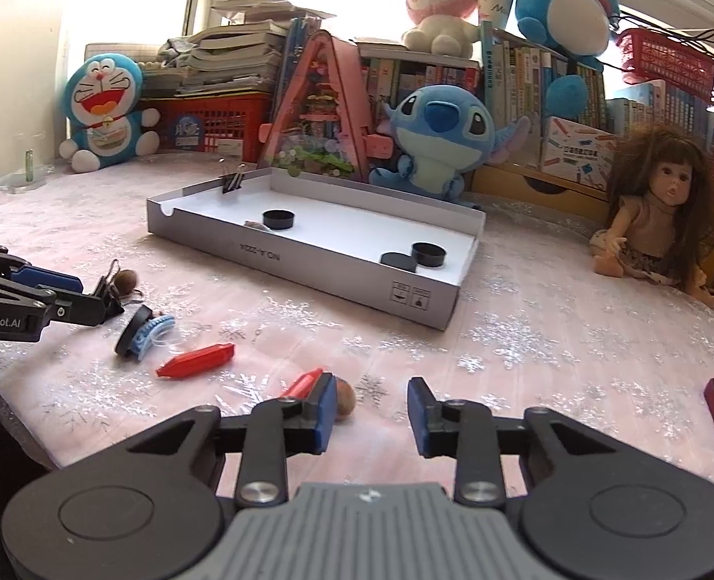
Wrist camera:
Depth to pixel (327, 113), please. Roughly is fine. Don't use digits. Fifty-two centimetres.
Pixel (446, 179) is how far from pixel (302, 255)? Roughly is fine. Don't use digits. Thirty centimetres.
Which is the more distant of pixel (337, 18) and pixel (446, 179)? Pixel (337, 18).
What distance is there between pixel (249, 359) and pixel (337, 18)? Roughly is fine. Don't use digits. Seventy-three centimetres.
